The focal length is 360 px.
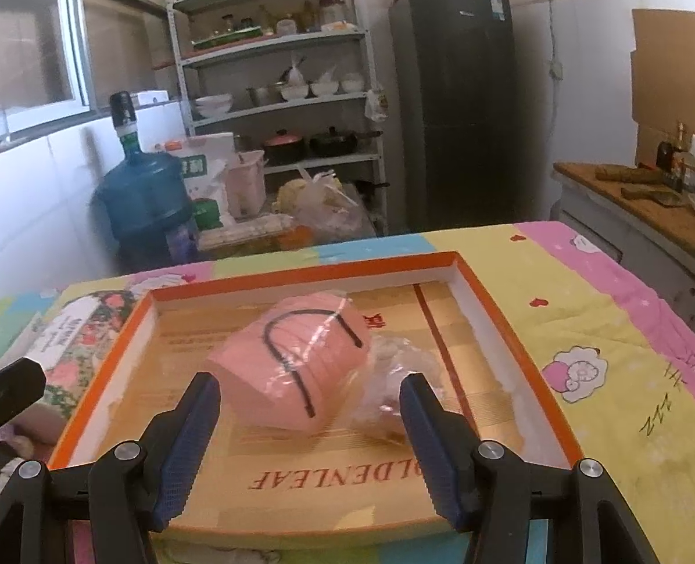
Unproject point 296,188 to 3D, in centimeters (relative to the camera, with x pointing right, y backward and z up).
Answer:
(-16.9, -116.6, 31.4)

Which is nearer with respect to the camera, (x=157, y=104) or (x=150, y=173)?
(x=150, y=173)

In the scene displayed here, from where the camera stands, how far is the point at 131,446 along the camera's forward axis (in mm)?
68

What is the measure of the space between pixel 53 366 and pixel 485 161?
1916 millimetres

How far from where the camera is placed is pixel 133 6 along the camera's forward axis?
1155mm

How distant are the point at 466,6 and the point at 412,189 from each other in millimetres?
1094

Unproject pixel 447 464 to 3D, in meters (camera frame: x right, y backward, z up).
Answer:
(0.024, -0.074, -0.042)

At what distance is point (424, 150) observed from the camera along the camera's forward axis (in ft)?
5.52

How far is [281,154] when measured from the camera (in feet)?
6.04

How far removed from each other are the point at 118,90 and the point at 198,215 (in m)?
0.80

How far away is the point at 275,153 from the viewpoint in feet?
6.01

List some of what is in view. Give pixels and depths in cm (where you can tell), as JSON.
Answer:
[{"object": "pink wrapped pack", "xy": [297, 359], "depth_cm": 19.4}, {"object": "floral tissue pack", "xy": [82, 336], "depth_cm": 21.4}, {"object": "counter", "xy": [669, 214]}, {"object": "clear bag", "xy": [390, 371]}, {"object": "orange-rimmed shallow box", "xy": [309, 272], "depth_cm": 31.6}]

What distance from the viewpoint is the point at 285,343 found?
200 millimetres

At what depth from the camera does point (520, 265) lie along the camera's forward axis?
35.0 cm

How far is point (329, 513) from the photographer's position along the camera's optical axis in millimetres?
156

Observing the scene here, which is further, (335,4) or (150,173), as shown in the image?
(335,4)

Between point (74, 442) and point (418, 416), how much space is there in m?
0.22

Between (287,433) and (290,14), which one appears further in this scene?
(290,14)
